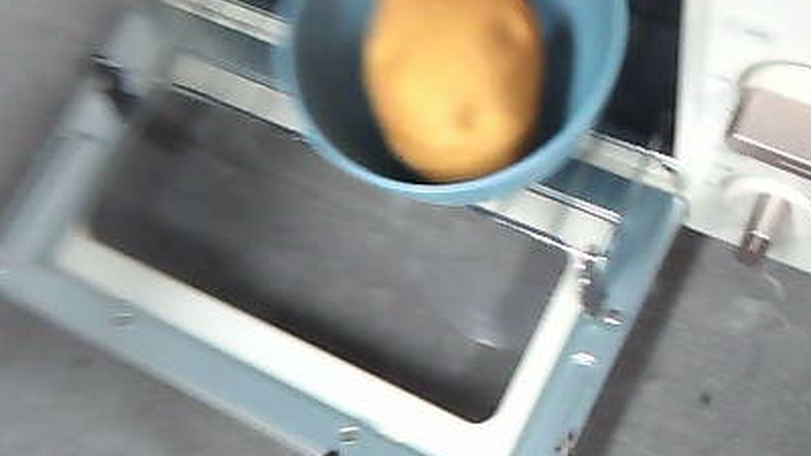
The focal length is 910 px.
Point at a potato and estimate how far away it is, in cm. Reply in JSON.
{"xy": [453, 43], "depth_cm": 31.0}
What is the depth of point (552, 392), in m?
0.377
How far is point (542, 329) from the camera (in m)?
0.396
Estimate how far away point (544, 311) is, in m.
0.421
